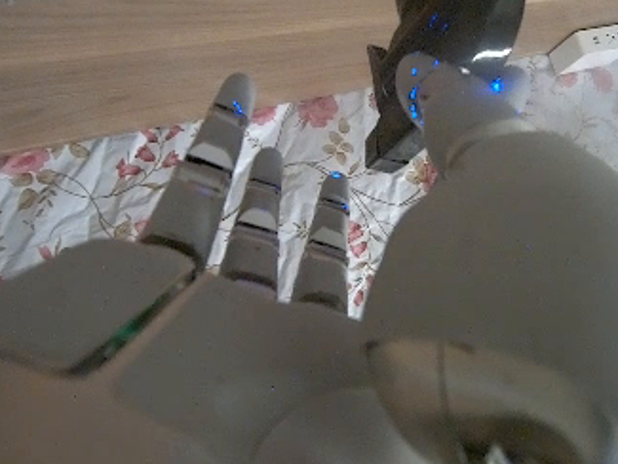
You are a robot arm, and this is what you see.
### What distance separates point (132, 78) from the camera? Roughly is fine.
47 cm

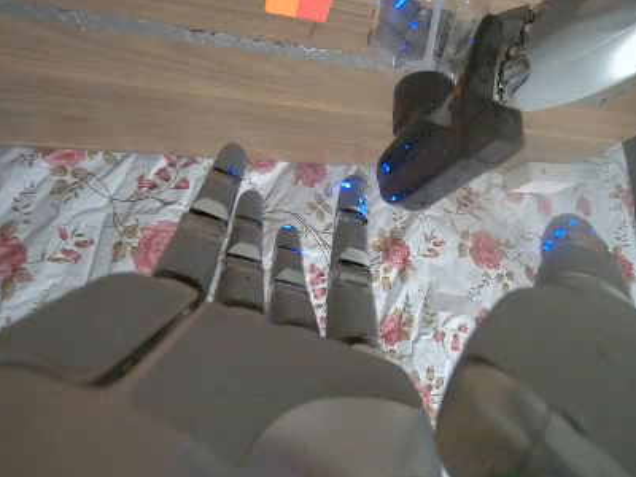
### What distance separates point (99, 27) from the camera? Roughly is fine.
35 cm

